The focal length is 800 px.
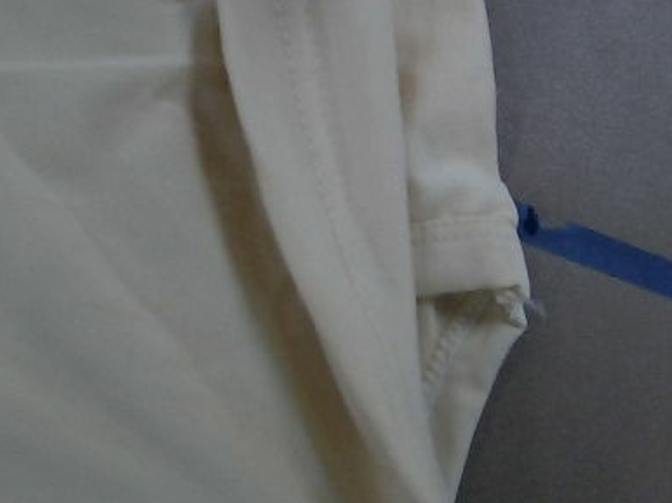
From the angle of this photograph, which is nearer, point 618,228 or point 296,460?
point 296,460

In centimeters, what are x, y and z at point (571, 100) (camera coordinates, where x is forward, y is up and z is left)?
(21.2, 4.1, -6.4)

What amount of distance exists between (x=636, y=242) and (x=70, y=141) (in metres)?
0.14

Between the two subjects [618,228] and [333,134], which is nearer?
[333,134]

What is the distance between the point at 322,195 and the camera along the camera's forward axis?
0.587 ft

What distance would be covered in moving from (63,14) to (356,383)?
0.11 metres

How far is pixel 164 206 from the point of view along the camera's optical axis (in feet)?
0.59

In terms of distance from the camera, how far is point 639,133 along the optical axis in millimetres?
213

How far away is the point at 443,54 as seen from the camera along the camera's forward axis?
0.20m

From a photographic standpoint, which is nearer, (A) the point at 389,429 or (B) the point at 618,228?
(A) the point at 389,429

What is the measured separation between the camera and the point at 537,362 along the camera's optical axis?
19.6 centimetres

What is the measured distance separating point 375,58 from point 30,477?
0.12m

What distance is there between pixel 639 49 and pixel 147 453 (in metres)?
0.17

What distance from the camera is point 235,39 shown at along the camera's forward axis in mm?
188

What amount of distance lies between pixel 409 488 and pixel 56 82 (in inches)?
4.71

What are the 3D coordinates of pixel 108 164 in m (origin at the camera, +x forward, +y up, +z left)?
(0.182, 0.019, 0.050)

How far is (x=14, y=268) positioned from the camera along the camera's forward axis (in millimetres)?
180

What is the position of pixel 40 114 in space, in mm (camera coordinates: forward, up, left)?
(187, 31, 67)

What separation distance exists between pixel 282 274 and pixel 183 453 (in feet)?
0.14

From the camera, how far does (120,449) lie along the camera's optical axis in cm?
18.0

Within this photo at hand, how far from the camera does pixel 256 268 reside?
0.19 m
